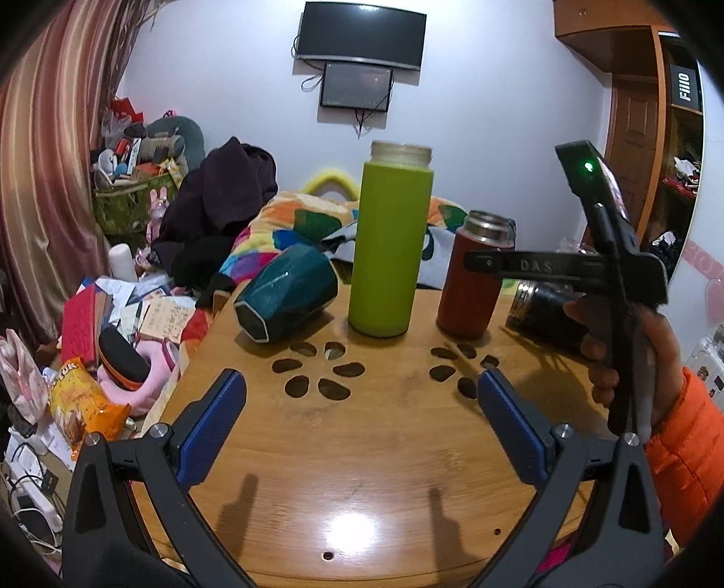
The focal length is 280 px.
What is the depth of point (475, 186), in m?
1.738
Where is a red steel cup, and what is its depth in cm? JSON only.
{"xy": [469, 299], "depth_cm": 26.0}
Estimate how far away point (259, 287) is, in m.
0.225
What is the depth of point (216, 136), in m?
1.404
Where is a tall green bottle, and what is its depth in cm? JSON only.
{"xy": [398, 174], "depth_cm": 20.1}
